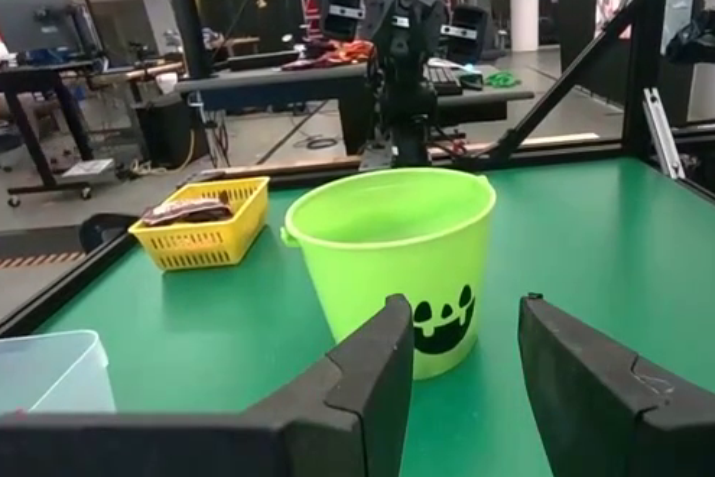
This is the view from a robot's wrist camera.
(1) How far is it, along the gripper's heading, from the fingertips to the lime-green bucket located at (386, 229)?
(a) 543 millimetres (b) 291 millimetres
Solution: b
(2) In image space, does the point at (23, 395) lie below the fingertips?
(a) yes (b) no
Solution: a
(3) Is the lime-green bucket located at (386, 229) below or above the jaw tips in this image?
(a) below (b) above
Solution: b
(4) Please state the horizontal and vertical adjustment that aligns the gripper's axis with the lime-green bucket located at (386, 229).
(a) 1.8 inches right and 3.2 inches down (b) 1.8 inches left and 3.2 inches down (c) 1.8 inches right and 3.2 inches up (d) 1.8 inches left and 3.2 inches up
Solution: b
